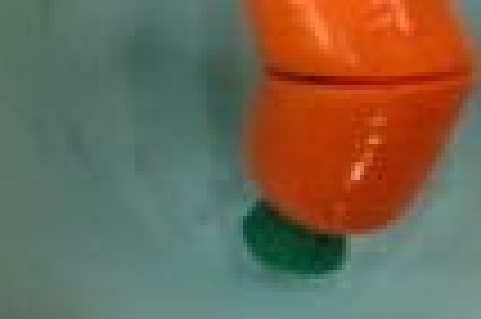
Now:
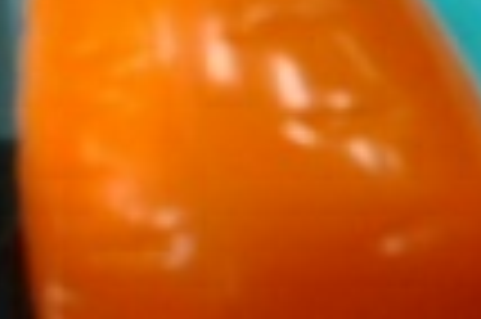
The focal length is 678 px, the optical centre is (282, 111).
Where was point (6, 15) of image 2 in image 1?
out of view
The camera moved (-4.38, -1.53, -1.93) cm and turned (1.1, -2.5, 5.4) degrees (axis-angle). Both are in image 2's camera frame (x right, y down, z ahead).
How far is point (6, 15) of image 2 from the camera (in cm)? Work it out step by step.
Same point in image 1: out of view, so can't triangulate
Depth ≈ 23.1 cm
